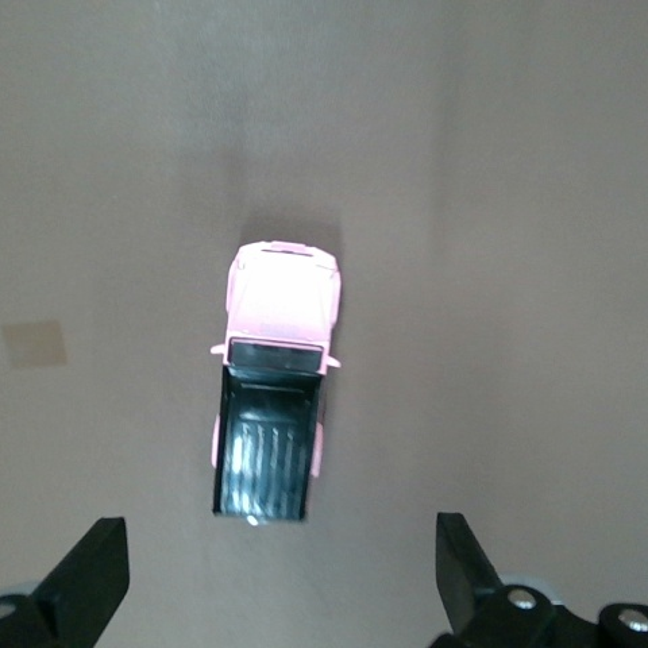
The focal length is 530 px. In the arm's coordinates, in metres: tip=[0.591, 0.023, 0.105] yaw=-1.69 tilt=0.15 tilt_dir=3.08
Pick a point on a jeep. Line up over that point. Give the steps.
Jeep: at (274, 393)
Where the gripper would land: (292, 436)
Error right in the picture ≈ -0.006 m
Error up in the picture ≈ 0.019 m
Picture right, in the arm's axes = (cos(yaw), sin(yaw)) = (cos(-1.69), sin(-1.69)) = (-0.119, -0.993)
Picture up, in the arm's axes = (-sin(yaw), cos(yaw)) = (0.993, -0.119)
Move = error right × picture right + error up × picture up = -0.006 × (-0.119, -0.993) + 0.019 × (0.993, -0.119) = (0.020, 0.004) m
Goal = tip + move = (0.591, 0.023) + (0.020, 0.004) = (0.611, 0.027) m
Distance to move = √(0.020² + 0.004²) = 0.02040 m
Lined up before the move (within 0.02 m)? 0.02040 ≥ 0.02, so no
